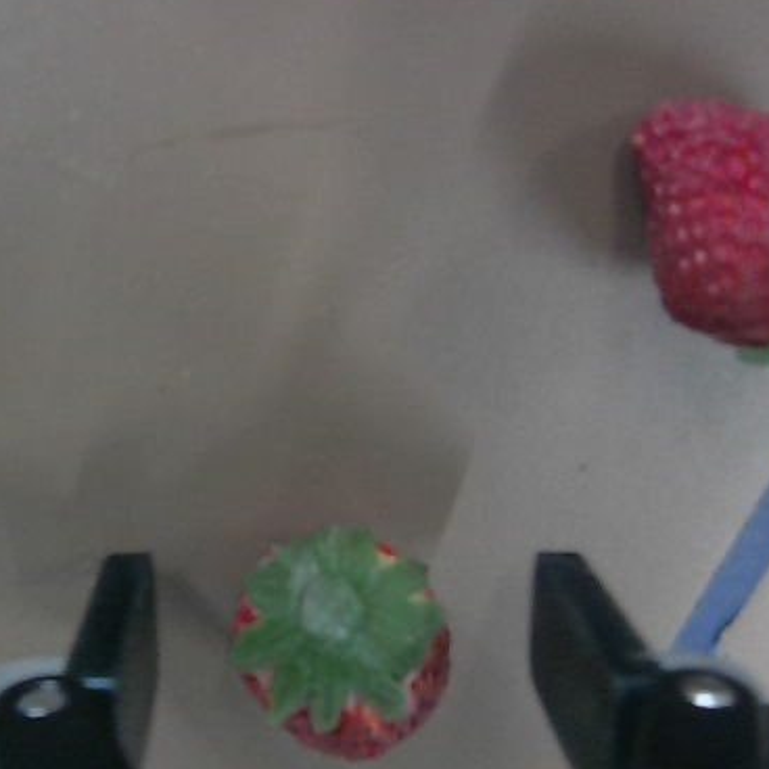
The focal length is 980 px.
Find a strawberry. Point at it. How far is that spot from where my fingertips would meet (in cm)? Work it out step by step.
Where the fingertips would meet: at (344, 605), depth ≈ 15.9 cm
Strawberry: at (343, 638), depth ≈ 13.0 cm
Ahead = object depth - fingertip depth = 13.0 - 15.9 = -2.9 cm
Right of the fingertips ≈ -0.2 cm
Down from the fingertips ≈ -0.3 cm
Total distance = √(ahead² + right² + down²) = √((-2.9)² + (-0.2)² + (-0.3)²) = 2.9 cm
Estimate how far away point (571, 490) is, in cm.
15.8
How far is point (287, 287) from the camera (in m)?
0.14
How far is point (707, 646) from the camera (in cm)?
17.8
